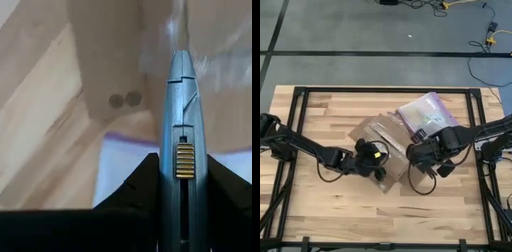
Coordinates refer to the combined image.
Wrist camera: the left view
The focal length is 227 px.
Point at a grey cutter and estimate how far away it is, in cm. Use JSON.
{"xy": [179, 105], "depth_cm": 8.8}
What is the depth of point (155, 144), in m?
0.31
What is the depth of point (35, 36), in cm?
23.5
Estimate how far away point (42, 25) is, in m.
0.23
